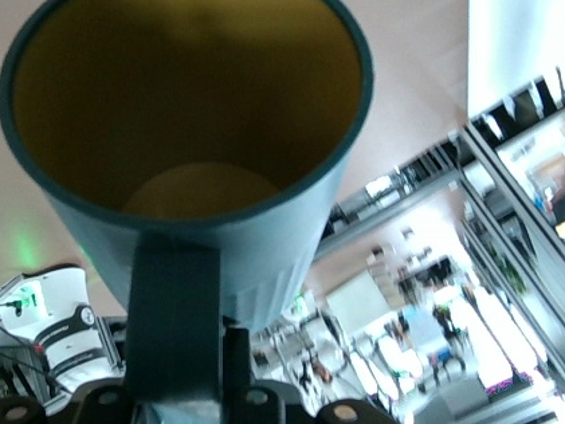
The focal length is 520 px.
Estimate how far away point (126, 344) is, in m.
0.10
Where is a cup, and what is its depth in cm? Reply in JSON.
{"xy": [185, 93], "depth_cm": 15.7}
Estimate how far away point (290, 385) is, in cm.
12.6
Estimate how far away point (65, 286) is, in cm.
109.0
